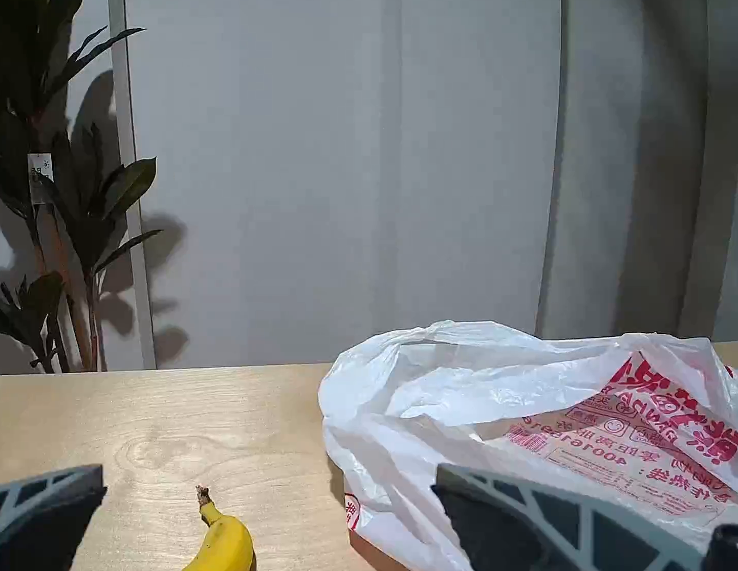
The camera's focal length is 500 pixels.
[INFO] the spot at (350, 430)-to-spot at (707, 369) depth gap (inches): 3.4
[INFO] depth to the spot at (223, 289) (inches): 65.6
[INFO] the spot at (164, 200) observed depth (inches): 61.2
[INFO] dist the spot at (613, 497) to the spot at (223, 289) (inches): 57.7
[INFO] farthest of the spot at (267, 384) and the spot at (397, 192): spot at (397, 192)
